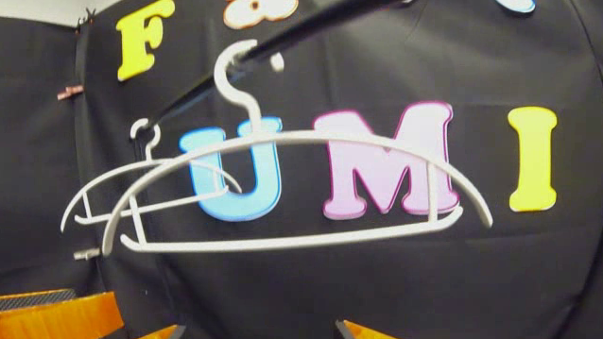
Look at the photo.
> Range to point 435,20?
About 25.4 inches.
> Range to point 196,64?
About 31.5 inches.
> Looking at this photo, what's the depth of point 302,256?
About 29.0 inches.
> How far back from the lens is point 478,33?
About 24.3 inches.
> How far into the scene is point 397,273, counting from the camera?
About 26.6 inches.
> Given 10 inches, is point 468,95 nearer the camera than that? (Y/N)
N.
> Depth of point 415,108 from the viewer?
About 26.3 inches.
